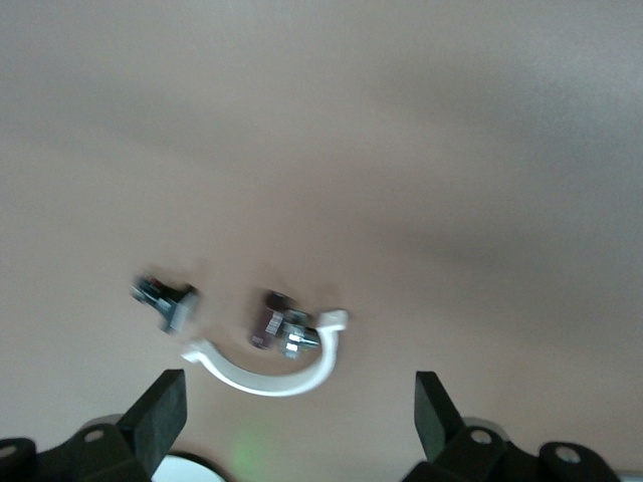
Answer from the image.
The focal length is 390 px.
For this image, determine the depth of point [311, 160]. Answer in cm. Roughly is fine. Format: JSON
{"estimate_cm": 34}
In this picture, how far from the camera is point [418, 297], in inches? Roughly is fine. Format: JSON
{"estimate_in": 16}
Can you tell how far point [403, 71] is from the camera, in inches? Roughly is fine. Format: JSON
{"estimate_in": 12}
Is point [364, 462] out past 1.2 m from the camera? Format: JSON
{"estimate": false}
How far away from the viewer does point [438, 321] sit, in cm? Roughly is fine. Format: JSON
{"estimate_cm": 42}
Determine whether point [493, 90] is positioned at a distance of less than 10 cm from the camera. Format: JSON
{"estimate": false}
